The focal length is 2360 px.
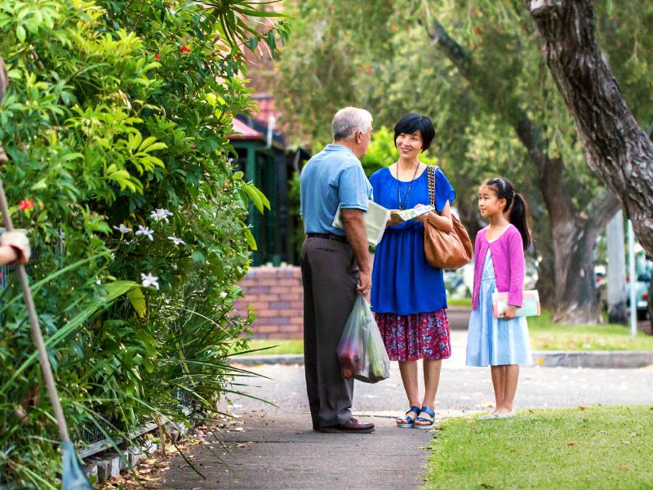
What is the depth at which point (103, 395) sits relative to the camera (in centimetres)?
1070

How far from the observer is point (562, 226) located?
4417cm

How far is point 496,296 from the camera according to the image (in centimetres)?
1599

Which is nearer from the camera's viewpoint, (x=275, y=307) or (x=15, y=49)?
(x=15, y=49)

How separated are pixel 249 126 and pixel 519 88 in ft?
15.1

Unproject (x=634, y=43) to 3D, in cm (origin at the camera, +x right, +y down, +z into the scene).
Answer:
(461, -301, 3539)

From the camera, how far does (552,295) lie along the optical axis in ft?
193

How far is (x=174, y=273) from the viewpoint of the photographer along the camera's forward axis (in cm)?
1220

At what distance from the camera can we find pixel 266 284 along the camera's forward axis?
32771 millimetres

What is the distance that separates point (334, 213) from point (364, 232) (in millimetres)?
250

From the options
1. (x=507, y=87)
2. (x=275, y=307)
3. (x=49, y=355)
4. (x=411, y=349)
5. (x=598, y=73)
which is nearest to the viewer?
(x=49, y=355)

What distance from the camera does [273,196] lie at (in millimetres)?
44896

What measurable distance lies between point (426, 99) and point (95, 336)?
35.6 meters

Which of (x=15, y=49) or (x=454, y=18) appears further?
(x=454, y=18)

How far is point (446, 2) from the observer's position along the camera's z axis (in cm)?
3769

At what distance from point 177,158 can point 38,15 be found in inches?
115

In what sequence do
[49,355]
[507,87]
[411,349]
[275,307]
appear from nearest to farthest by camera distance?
[49,355]
[411,349]
[275,307]
[507,87]

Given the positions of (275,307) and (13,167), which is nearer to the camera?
(13,167)

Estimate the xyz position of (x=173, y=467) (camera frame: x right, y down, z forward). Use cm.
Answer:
(-82, 119, 1257)

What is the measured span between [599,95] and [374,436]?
390cm

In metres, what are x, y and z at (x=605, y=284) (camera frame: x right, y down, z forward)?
(7.99, 1.14, 67.80)

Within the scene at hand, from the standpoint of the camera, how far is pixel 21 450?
8.85 metres

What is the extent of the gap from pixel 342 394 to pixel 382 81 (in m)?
34.3
